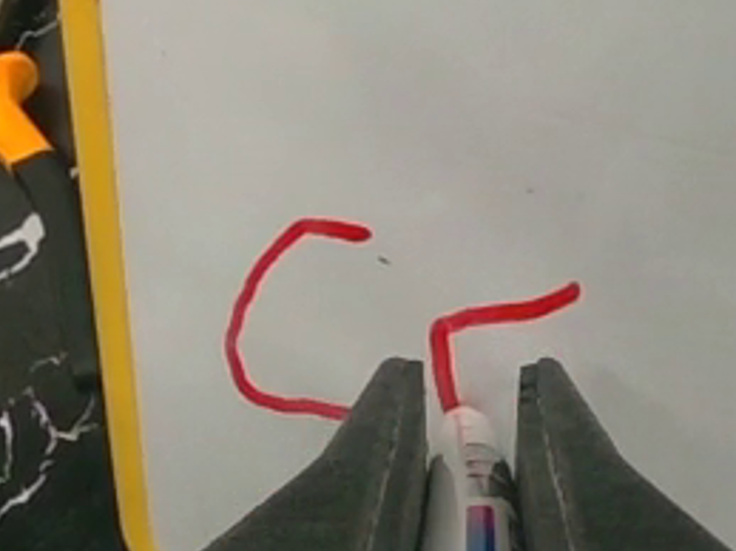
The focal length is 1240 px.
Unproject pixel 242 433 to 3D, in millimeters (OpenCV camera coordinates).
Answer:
(-20, 26, 209)

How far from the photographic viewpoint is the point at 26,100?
0.321 metres

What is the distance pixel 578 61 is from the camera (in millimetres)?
141

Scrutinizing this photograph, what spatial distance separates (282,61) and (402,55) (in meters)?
0.018

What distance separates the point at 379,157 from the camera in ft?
0.535

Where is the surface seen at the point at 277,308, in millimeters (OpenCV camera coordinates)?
(-13, 5, 189)

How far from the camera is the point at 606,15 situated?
0.136 meters

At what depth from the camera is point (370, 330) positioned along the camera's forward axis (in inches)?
7.19

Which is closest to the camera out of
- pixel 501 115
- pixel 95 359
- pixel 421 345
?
pixel 501 115

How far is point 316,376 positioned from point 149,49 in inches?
2.21

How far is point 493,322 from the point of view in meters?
0.170

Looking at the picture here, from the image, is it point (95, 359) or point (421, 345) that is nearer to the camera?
point (421, 345)

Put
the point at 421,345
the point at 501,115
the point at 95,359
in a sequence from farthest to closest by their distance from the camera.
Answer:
the point at 95,359 > the point at 421,345 > the point at 501,115

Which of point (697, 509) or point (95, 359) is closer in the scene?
point (697, 509)

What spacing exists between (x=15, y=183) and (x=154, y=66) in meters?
0.154

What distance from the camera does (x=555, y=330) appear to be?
0.542 feet

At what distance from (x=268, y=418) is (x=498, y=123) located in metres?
0.075

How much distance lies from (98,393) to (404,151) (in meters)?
0.154

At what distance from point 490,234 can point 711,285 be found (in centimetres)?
3.0

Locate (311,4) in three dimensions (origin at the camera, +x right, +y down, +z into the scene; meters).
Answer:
(-0.007, -0.034, 0.154)

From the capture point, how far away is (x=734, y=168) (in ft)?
0.457

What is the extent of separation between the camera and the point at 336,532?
0.094 metres
